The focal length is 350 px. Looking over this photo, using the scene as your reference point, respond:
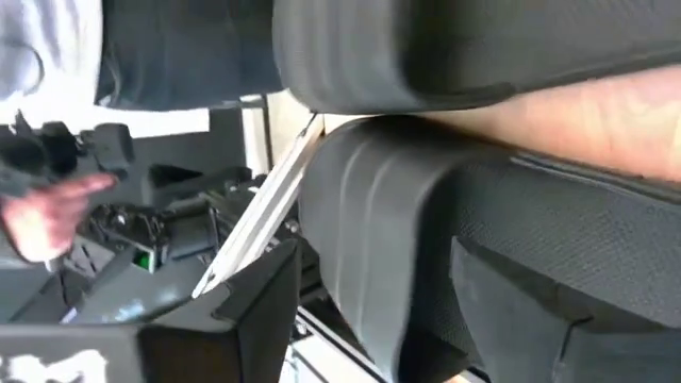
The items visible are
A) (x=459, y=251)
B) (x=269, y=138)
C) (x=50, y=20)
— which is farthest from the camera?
(x=269, y=138)

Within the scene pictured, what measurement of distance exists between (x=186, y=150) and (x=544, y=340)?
210.4 centimetres

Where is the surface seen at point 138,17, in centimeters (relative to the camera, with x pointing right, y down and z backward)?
(-30.6, -26.7, -51.2)

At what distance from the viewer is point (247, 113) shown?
1.974 meters

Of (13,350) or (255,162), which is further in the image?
(255,162)

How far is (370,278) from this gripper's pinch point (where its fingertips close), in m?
0.056

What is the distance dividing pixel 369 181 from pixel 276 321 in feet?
0.305

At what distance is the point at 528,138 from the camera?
0.139m

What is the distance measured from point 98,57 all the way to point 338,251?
0.536 metres

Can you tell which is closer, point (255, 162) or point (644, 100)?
point (644, 100)

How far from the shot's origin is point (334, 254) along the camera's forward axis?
0.614 ft

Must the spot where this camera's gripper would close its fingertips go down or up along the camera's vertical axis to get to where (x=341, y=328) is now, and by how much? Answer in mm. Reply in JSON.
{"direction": "down", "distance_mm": 81}

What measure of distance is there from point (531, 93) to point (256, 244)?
6.87 inches

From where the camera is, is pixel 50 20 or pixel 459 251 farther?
pixel 50 20

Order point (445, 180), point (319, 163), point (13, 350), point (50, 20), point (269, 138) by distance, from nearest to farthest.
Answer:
1. point (13, 350)
2. point (445, 180)
3. point (319, 163)
4. point (50, 20)
5. point (269, 138)

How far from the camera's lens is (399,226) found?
0.141 metres

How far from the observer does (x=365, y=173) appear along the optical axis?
16.3cm

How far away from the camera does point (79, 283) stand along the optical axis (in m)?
0.360

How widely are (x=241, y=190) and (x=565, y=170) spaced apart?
345 millimetres

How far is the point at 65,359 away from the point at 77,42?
0.614 m

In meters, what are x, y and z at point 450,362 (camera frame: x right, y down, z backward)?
(0.054, 0.084, -0.170)

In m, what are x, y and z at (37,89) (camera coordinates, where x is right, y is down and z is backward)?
(-0.442, -0.152, -0.494)

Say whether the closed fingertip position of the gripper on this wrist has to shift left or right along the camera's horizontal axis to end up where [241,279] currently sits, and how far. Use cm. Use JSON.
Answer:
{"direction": "left", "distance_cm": 3.2}

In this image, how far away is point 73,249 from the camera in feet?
1.175

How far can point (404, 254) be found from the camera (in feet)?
0.459

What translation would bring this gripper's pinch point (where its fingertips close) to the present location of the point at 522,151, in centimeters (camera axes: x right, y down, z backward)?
(6.4, -3.6, -3.1)

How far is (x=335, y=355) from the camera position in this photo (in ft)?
0.870
